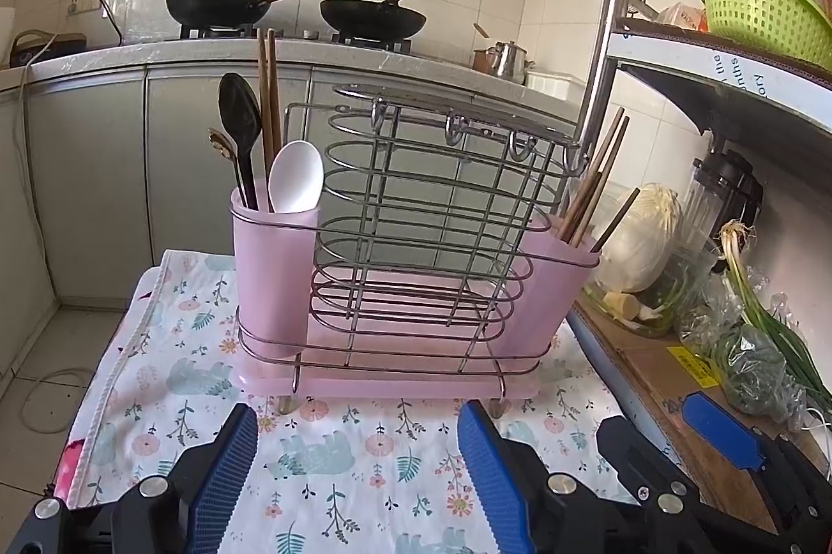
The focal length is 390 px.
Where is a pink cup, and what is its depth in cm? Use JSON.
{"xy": [273, 246], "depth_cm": 23.7}
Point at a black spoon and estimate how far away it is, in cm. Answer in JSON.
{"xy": [237, 102], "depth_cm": 22.0}
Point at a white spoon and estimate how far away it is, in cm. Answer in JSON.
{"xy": [298, 171], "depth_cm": 23.0}
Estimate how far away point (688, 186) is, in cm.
59.8
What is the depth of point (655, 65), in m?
0.304
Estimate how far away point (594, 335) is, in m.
0.441
